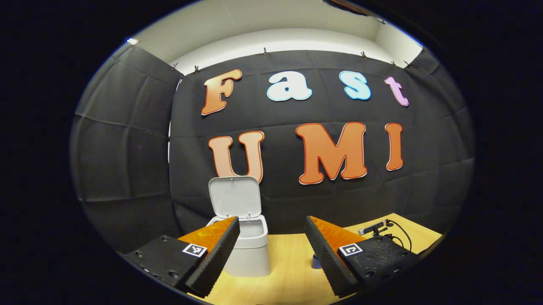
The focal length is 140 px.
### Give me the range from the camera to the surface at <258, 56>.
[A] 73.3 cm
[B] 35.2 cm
[A] 73.3 cm

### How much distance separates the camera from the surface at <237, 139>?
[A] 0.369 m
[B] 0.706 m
[B] 0.706 m

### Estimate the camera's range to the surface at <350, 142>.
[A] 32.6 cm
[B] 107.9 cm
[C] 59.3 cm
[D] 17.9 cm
[C] 59.3 cm

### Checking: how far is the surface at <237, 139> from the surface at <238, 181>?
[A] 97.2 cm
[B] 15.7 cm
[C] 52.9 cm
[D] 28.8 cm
[D] 28.8 cm

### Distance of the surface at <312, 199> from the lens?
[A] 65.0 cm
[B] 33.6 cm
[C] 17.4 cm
[A] 65.0 cm

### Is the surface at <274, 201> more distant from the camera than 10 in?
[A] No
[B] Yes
[B] Yes

